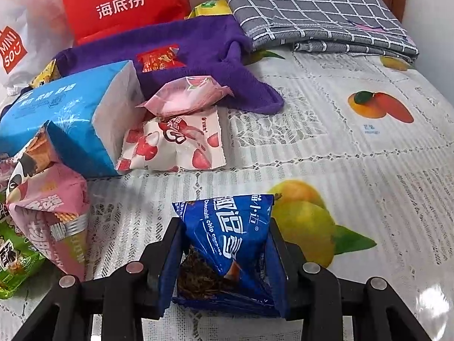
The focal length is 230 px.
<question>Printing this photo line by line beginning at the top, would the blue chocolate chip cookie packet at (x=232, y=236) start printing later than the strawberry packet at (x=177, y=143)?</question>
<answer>yes</answer>
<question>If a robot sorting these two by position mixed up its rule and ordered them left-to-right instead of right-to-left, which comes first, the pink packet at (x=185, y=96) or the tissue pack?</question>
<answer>the tissue pack</answer>
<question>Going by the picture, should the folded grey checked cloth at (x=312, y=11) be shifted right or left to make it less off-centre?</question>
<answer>left</answer>
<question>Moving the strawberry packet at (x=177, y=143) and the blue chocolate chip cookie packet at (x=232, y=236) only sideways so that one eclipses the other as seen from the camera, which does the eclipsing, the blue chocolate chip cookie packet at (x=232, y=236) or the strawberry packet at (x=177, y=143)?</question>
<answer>the blue chocolate chip cookie packet</answer>
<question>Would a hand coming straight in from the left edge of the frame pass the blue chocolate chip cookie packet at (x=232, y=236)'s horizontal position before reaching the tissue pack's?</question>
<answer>no</answer>
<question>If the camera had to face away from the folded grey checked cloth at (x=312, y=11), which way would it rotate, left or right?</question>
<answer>left</answer>
